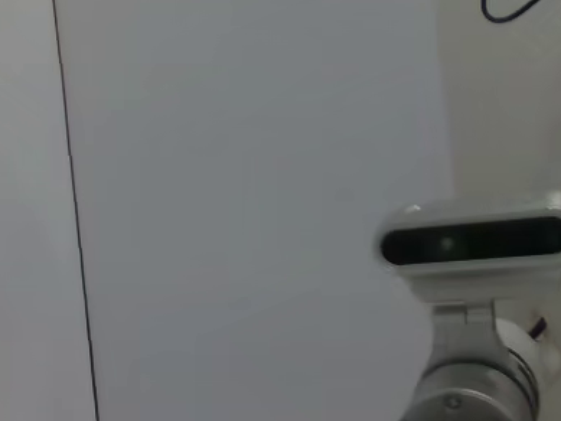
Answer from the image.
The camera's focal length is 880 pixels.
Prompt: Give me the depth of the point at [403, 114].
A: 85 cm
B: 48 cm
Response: A

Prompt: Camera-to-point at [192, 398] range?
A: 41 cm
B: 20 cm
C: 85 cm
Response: C

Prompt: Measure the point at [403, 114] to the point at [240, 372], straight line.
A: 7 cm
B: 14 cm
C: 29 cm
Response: C

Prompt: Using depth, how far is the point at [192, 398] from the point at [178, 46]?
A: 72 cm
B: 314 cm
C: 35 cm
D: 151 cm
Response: C

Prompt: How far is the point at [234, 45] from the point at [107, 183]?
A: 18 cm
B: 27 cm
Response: A

